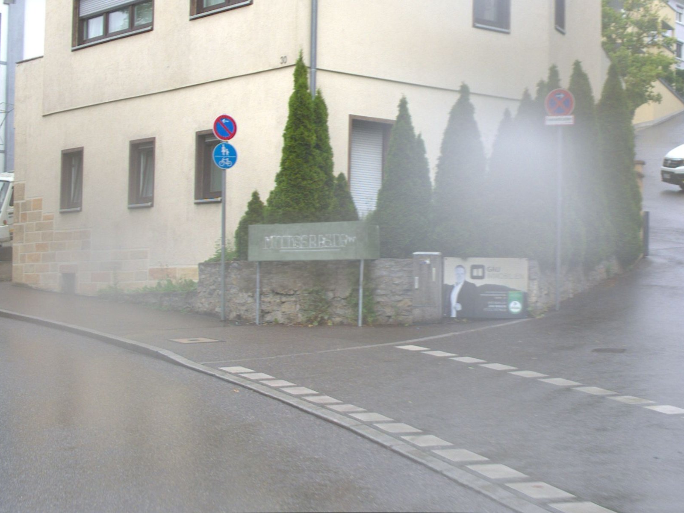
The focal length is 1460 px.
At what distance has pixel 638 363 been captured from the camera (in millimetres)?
15633

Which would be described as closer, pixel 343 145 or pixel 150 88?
pixel 343 145

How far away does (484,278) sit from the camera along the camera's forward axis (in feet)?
67.2

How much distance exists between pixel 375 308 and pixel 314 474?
37.1 feet

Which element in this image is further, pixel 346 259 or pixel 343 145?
pixel 343 145

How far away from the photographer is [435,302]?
2044 cm

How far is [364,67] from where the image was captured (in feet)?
79.2

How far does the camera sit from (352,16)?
78.8 feet

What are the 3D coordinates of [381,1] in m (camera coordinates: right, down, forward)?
(0.66, -4.21, 24.34)

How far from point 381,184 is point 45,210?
884 centimetres

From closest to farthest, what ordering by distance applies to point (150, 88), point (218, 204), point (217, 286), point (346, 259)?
point (346, 259) → point (217, 286) → point (218, 204) → point (150, 88)

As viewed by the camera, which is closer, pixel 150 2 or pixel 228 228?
pixel 228 228

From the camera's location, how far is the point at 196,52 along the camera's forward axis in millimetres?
25915

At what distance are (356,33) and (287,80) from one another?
4.62 feet

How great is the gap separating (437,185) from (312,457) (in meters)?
11.2

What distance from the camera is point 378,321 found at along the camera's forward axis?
20.9 metres

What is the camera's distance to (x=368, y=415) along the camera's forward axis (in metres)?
12.0

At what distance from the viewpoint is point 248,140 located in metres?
24.5

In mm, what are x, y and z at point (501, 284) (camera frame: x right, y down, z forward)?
(2229, 388, 20425)

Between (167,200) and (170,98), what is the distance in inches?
72.7

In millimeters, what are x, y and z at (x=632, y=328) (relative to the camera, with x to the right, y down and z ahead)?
(3720, 912, 18715)

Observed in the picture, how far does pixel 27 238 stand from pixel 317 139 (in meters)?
11.2

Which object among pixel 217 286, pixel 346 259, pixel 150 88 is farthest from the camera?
pixel 150 88
